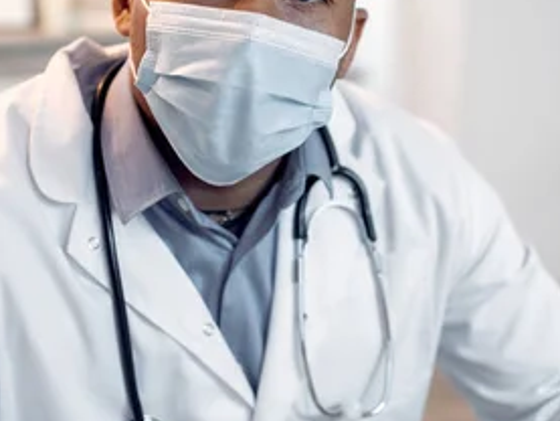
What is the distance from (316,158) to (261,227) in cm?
10

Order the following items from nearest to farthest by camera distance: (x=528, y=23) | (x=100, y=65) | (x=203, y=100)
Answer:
(x=203, y=100)
(x=100, y=65)
(x=528, y=23)

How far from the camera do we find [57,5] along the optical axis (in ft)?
8.46

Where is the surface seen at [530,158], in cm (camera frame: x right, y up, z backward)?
(72, 15, -332)

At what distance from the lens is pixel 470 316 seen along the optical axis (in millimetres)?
1272

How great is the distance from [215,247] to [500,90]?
2.18m

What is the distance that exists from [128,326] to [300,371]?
0.18m

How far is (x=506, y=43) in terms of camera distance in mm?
3168

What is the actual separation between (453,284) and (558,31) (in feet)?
7.04

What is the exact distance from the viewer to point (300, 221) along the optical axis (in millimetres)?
1181

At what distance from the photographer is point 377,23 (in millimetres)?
4029

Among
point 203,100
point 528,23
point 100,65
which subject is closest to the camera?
point 203,100

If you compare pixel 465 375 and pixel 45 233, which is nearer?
pixel 45 233

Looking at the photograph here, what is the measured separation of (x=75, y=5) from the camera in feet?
8.96

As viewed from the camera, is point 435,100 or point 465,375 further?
point 435,100

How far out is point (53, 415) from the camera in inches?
42.6

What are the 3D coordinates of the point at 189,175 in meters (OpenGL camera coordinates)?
(-0.09, 0.04, -1.15)

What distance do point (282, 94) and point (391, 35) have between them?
9.01 feet

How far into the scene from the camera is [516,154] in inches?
129

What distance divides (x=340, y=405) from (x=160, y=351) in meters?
0.20

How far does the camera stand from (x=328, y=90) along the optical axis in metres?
1.10

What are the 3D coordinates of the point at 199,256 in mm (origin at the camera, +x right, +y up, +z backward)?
(-82, -46, -1157)

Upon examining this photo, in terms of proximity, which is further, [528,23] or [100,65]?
[528,23]
